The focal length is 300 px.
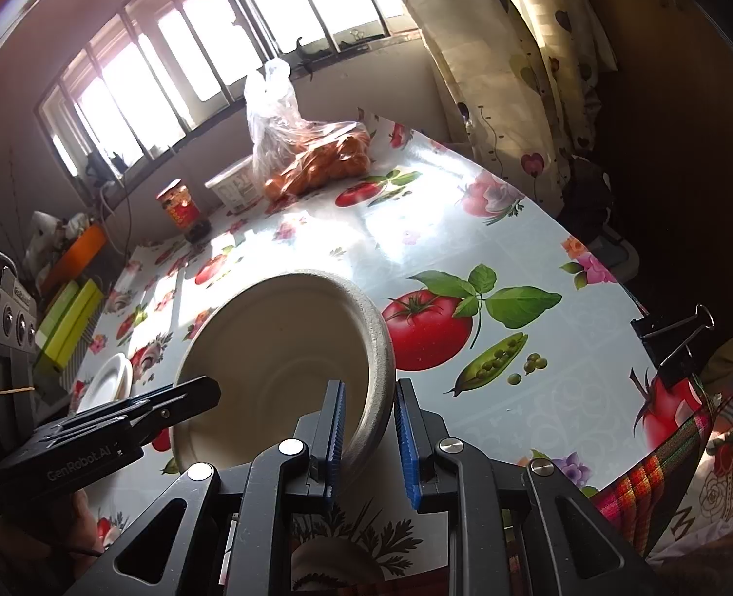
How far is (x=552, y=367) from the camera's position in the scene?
0.142m

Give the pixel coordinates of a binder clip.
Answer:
(673, 336)

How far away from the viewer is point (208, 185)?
0.512 meters

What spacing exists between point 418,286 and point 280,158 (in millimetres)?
380

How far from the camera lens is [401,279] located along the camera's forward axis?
0.238m

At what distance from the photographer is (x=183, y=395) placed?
131mm

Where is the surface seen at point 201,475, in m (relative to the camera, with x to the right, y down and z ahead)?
(-0.044, 0.047, 0.061)

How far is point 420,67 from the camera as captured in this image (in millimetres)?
571

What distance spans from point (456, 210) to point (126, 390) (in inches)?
16.93

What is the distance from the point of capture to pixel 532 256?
0.202 m

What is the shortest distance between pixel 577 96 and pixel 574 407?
32.64 inches

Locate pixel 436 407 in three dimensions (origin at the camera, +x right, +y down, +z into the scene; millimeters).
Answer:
(39, 60, 156)

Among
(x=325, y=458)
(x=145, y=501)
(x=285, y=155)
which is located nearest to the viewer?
(x=325, y=458)

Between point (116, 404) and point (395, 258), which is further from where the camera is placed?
point (395, 258)

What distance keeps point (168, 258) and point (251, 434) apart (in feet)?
2.012

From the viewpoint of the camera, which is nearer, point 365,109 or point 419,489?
point 419,489

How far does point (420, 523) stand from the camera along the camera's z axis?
0.368 ft

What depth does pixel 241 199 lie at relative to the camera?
21.32 inches
